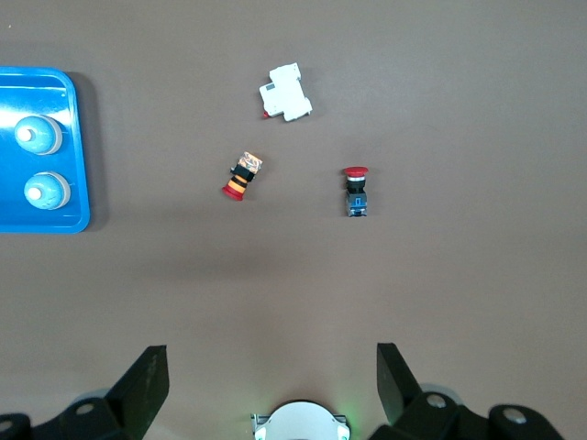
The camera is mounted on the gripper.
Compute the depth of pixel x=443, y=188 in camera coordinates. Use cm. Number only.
59.9
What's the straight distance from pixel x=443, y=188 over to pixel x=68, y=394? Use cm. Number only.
82.4
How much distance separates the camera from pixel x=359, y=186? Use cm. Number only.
56.6
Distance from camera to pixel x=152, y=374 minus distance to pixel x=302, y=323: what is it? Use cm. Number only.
-52.9
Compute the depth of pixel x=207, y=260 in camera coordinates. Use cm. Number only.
63.7
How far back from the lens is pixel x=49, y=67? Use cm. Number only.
56.5
